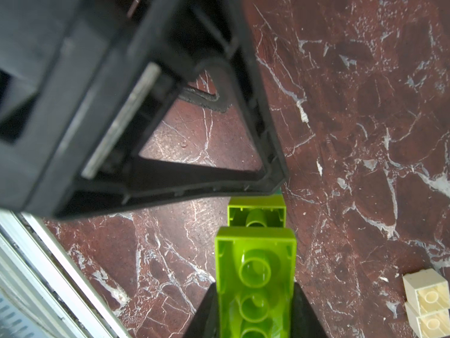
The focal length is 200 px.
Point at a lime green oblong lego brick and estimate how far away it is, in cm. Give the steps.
Position in the image: (255, 252)
Opposite edges: (218, 293), (292, 293)
Span in the image = 292 - 218 = 74 px
True span ≈ 3.0 cm
Depth = focal length · true span / span in the image = 200 · 3.0 / 74 = 8.1 cm
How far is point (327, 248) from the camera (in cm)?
22.3
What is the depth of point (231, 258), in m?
0.082
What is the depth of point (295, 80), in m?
0.188
